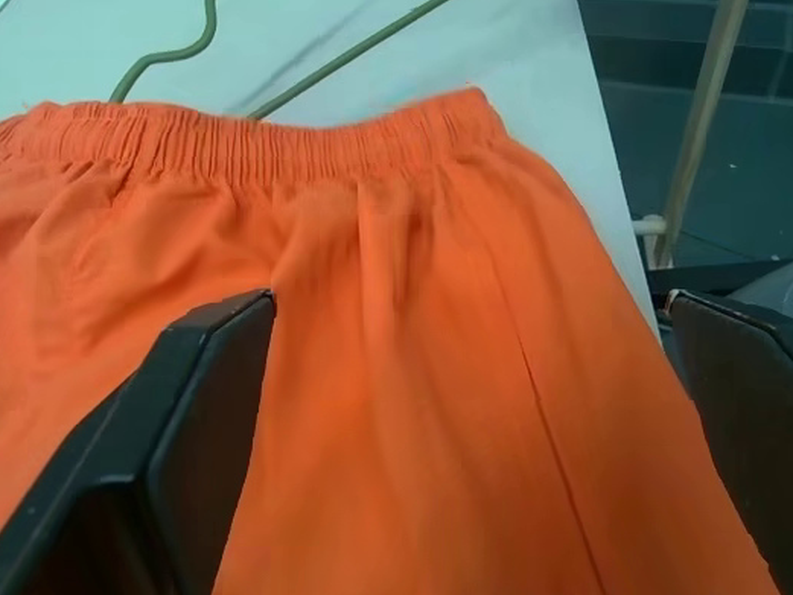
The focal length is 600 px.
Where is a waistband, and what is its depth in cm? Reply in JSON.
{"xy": [148, 137], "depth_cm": 23.9}
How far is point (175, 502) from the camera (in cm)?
6.4
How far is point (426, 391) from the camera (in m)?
0.182
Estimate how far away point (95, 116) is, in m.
0.242
